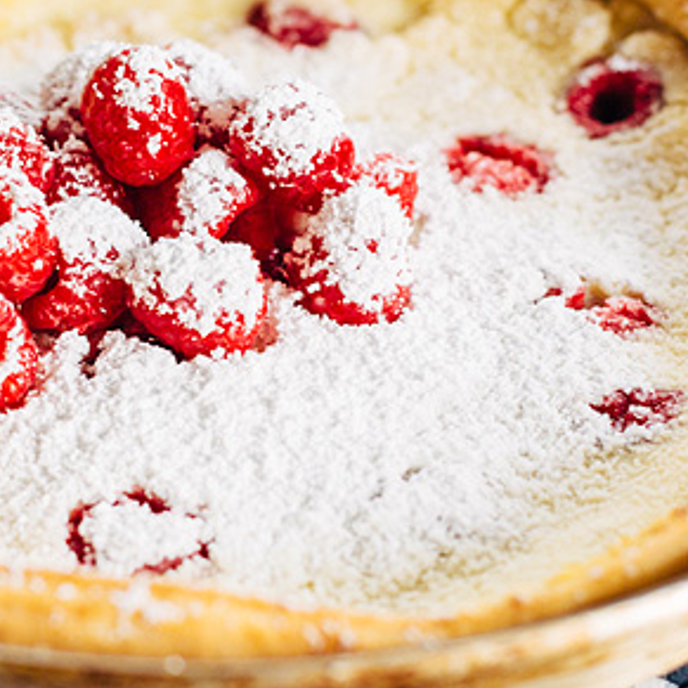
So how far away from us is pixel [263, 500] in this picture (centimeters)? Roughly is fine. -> 37
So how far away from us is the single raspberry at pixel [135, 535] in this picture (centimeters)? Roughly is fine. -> 36
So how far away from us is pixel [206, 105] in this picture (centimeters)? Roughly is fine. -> 40
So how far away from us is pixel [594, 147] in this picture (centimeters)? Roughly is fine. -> 44
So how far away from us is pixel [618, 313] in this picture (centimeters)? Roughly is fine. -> 40
